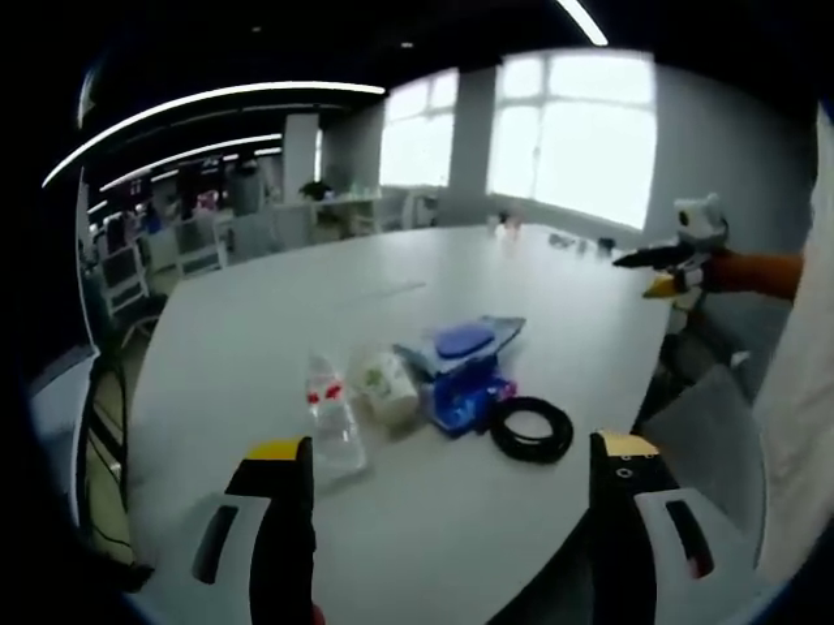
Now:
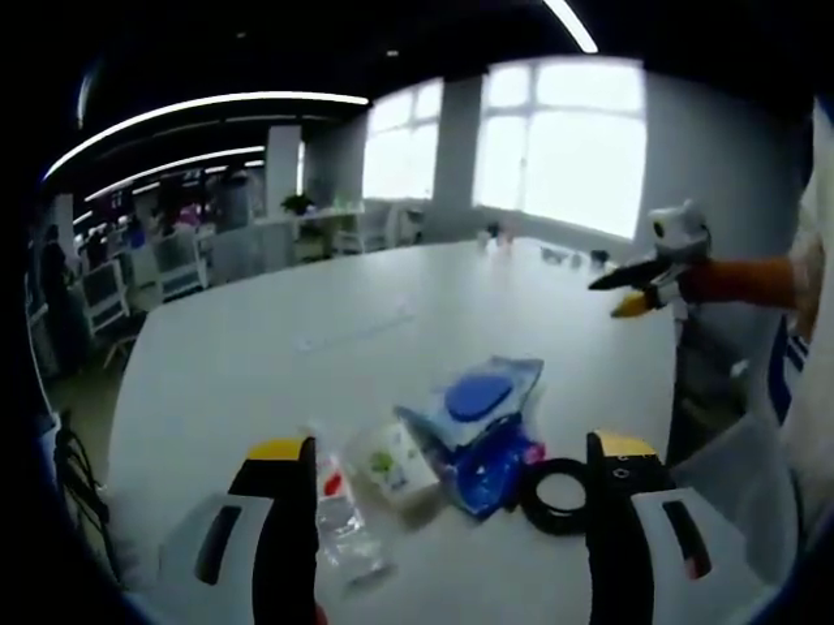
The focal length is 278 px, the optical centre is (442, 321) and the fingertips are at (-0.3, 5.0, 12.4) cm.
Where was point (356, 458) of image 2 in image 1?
[355, 380]
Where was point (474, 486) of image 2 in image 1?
[450, 409]
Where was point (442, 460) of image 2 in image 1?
[424, 384]
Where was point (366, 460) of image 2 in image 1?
[362, 375]
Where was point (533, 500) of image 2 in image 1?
[502, 428]
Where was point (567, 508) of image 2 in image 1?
[534, 437]
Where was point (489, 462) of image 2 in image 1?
[465, 392]
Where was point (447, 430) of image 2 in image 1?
[432, 363]
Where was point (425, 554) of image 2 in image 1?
[403, 460]
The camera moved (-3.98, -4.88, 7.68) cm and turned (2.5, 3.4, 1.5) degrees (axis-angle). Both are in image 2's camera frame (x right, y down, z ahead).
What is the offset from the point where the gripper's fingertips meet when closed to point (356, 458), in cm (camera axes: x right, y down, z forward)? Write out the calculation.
Match in image 1: (355, 380)
Lens distortion: too large to triangulate
Depth ~ 23.5 cm
Right of the camera ~ -8.4 cm
Down from the camera ~ 13.3 cm
From the fingertips = (right, down, depth) - fingertips = (-8.4, 13.3, 23.5) - (-0.3, 5.0, 12.4) = (-8.1, 8.3, 11.1) cm
If I closed now, would that point be between the fingertips? no
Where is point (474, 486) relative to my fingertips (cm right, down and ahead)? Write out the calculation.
Match in image 1: (450, 409)
Lens distortion: too large to triangulate
Depth ~ 25.3 cm
Right of the camera ~ 3.3 cm
Down from the camera ~ 17.3 cm
From the fingertips = (right, down, depth) - fingertips = (3.3, 17.3, 25.3) - (-0.3, 5.0, 12.4) = (3.6, 12.3, 12.9) cm
If I closed now, would that point be between the fingertips? no
